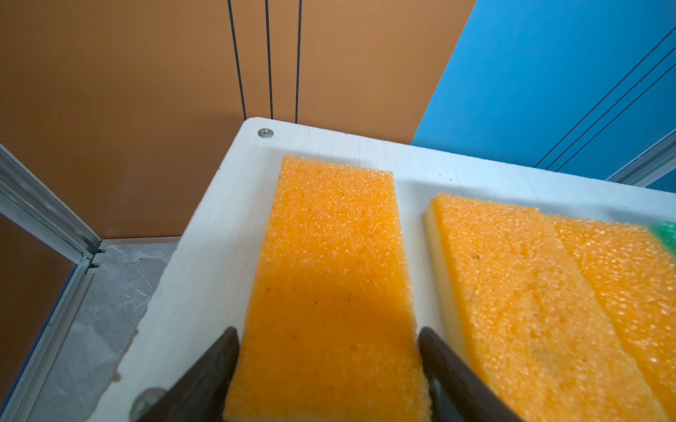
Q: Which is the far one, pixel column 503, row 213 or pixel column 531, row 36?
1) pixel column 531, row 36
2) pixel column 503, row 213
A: 1
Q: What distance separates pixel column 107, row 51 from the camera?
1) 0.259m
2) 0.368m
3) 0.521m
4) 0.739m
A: 1
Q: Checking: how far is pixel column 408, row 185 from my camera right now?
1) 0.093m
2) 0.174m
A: 2
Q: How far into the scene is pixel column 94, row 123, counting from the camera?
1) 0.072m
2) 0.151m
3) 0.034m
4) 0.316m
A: 4
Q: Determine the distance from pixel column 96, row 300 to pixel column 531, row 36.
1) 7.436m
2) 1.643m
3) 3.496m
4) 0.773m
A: 4
